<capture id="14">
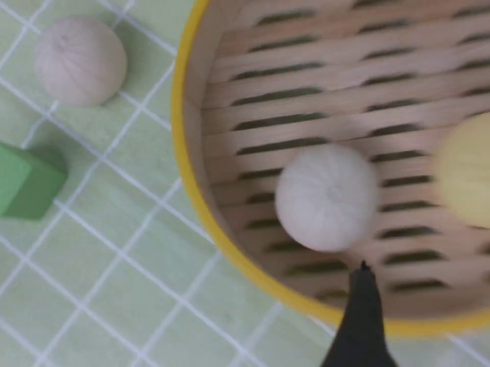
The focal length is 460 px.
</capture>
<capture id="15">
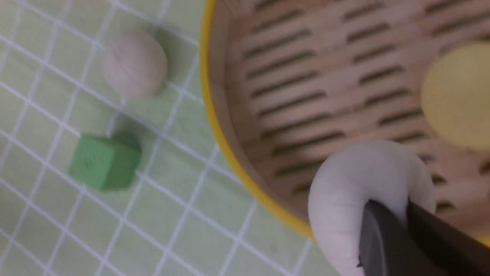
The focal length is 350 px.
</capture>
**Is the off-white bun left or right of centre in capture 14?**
right

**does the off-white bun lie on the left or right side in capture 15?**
left

